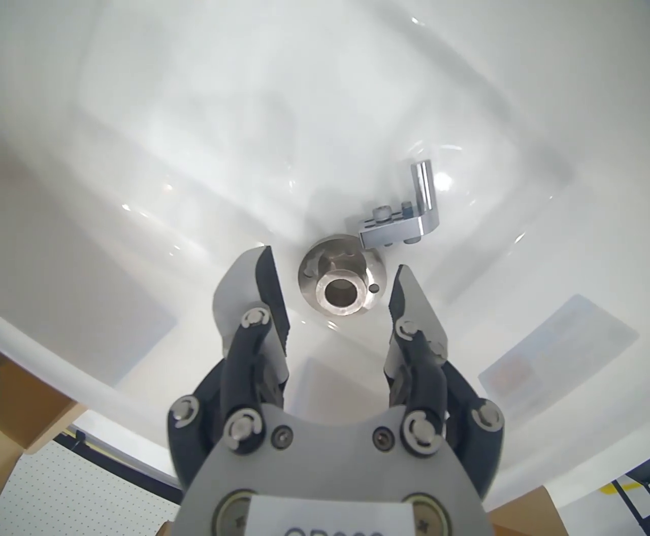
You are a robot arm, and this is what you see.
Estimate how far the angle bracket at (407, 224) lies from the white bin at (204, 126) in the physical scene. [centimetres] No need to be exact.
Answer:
Between the white bin at (204, 126) and the angle bracket at (407, 224), the distance is 12 centimetres.
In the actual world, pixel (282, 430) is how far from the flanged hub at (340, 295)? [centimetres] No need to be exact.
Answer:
The real-world distance between pixel (282, 430) and the flanged hub at (340, 295) is approximately 9 centimetres.
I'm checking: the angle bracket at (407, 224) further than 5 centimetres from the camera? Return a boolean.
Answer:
true
